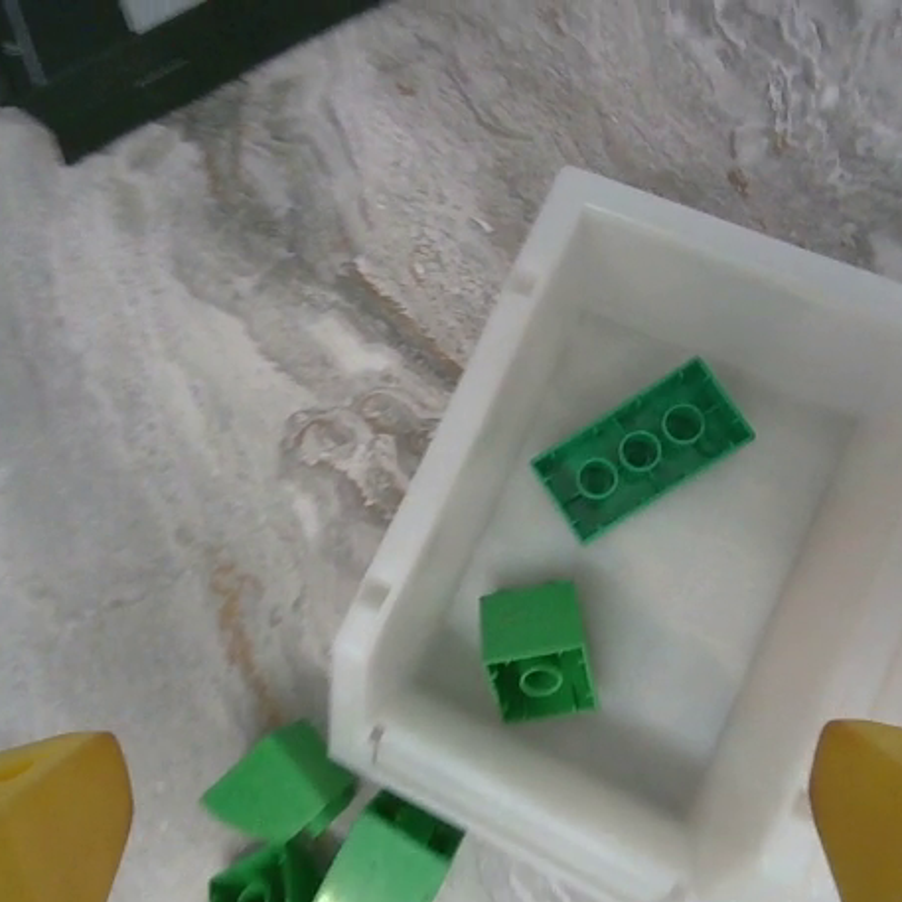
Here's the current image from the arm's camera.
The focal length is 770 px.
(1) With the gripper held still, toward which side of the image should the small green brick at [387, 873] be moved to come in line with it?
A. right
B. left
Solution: A
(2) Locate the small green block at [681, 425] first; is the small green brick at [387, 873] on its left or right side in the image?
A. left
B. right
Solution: A
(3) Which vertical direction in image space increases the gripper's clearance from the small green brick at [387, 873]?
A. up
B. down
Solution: A
